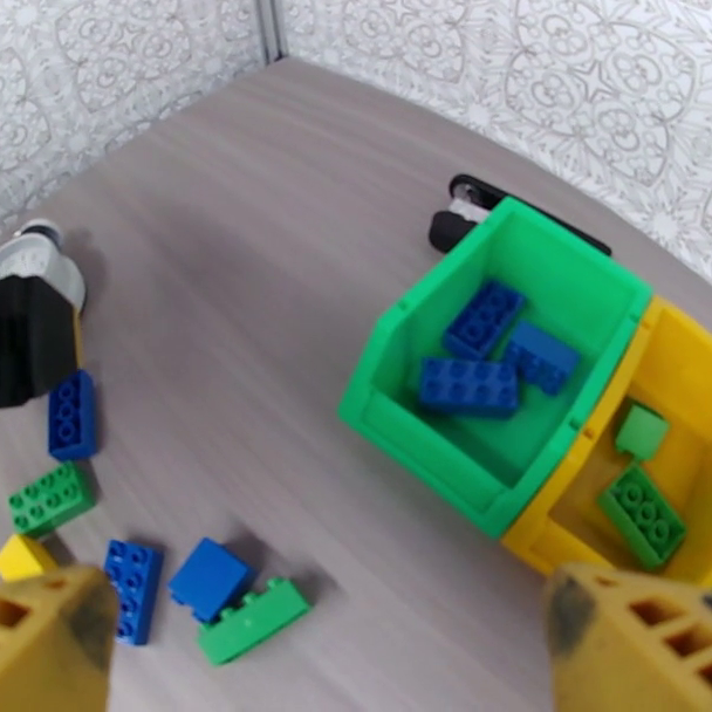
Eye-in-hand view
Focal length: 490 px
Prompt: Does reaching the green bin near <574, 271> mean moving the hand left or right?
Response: right

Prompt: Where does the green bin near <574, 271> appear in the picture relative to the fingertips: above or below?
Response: above

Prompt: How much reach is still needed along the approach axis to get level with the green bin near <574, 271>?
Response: 9.1 inches

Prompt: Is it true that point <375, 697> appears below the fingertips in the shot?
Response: yes

